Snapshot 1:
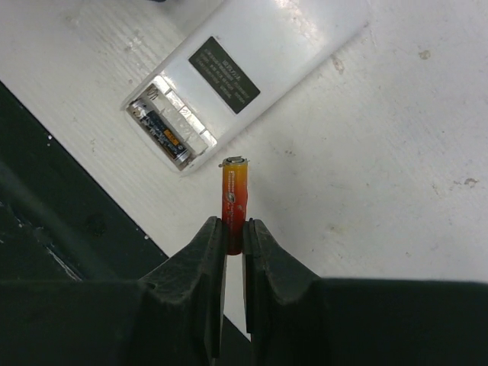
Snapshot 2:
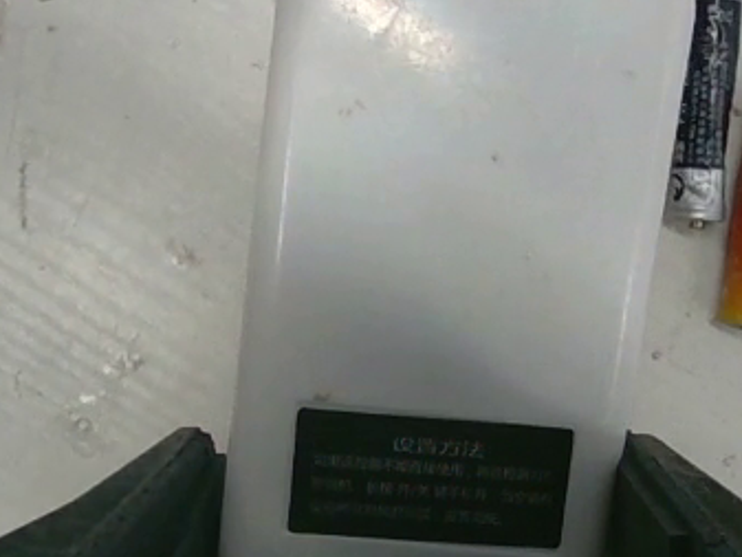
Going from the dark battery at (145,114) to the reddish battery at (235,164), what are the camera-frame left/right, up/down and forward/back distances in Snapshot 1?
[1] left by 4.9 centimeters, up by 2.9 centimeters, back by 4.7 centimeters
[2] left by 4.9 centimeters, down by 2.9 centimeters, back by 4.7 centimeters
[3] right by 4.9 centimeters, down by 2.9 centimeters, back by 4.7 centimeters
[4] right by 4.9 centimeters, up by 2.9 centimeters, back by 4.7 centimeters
3

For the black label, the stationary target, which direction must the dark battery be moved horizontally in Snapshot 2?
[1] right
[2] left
2

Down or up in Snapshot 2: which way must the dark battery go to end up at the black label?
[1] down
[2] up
1

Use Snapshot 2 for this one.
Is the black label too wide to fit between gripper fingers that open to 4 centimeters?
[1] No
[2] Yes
1

